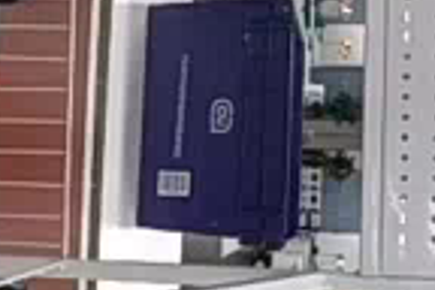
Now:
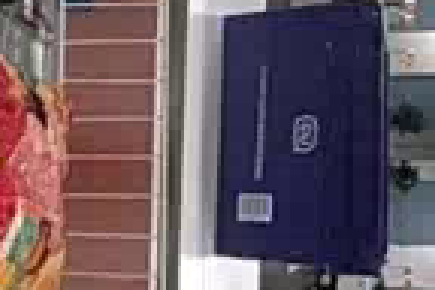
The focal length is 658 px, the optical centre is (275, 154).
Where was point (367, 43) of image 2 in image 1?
[279, 36]
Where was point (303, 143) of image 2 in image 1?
[219, 124]
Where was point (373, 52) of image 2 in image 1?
[284, 44]
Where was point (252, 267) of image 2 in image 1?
[174, 238]
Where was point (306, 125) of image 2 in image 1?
[222, 108]
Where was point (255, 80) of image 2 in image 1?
[176, 65]
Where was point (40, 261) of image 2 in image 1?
out of view
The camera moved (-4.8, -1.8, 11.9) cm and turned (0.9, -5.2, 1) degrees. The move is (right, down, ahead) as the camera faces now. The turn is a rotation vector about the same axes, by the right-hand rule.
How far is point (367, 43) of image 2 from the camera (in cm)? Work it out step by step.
In image 1: (279, 36)
Lens distortion: small
With the camera's turn undone = (279, 36) rotated by (-0.9, 5.2, -1) degrees = (337, 46)
Shift in x = 337 − 367 = -30 px
Pixels from centre = 337 − 275 = 62 px
Depth = (focal length × move right − pixels from centre × move ahead) ÷ shift = (658 × (-4.8) − 62 × 11.9) ÷ (-30) = (-3158.4 − 737.8) ÷ (-30) = -3896.2 ÷ (-30) = 129.9 cm
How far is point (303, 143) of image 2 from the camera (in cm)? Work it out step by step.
In image 1: (219, 124)
Lens distortion: small
With the camera's turn undone = (219, 124) rotated by (-0.9, 5.2, -1) degrees = (278, 135)
Shift in x = 278 − 303 = -25 px
Pixels from centre = 278 − 275 = 3 px
Depth = (focal length × move right − pixels from centre × move ahead) ÷ shift = (658 × (-4.8) − 3 × 11.9) ÷ (-25) = (-3158.4 − 35.7) ÷ (-25) = -3194.1 ÷ (-25) = 127.8 cm
